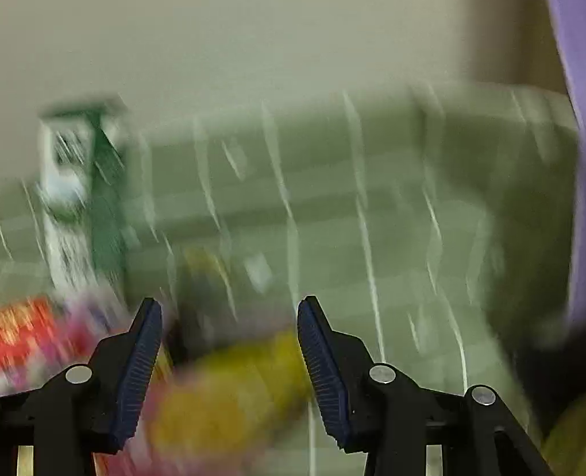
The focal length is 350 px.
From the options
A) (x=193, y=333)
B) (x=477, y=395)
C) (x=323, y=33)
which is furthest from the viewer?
(x=193, y=333)

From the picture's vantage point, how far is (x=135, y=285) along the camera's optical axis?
245mm

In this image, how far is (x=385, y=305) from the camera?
0.189 metres

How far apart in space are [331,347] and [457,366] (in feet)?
0.401

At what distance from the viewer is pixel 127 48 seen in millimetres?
187

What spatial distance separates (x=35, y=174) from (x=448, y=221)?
323 millimetres

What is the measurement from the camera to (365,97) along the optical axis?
171 mm

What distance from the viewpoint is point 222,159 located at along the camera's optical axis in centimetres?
20.0

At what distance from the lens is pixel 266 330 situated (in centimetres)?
21.4

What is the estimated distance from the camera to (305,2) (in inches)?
6.96

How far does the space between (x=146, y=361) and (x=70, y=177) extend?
6.54 inches

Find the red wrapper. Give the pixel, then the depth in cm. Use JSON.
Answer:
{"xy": [4, 338], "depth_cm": 16.0}

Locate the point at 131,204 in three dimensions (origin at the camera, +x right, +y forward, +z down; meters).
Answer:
(-0.111, 0.227, -0.023)

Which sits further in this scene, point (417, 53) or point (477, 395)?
point (417, 53)

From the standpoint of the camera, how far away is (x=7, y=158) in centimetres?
23.5

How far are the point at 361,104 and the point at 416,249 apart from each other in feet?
0.286

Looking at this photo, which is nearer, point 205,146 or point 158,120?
point 205,146

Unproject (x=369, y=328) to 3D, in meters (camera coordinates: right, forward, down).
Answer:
(0.043, 0.190, 0.050)
